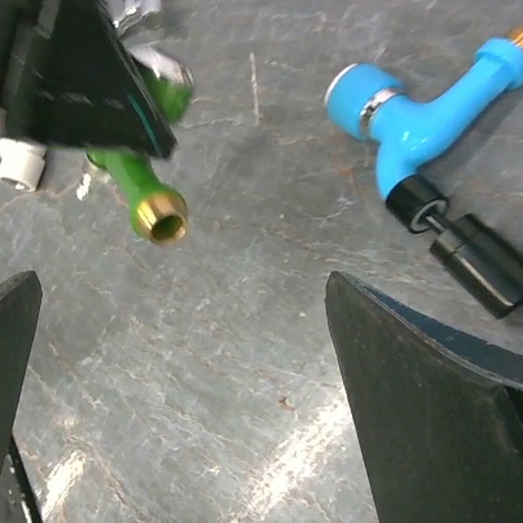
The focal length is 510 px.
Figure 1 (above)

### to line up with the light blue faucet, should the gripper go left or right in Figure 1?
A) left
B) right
B

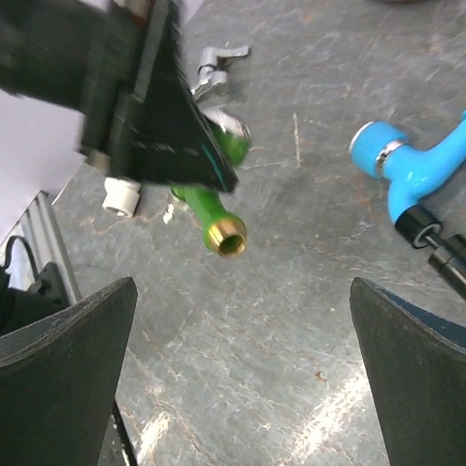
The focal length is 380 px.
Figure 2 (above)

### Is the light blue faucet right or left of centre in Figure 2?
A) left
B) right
B

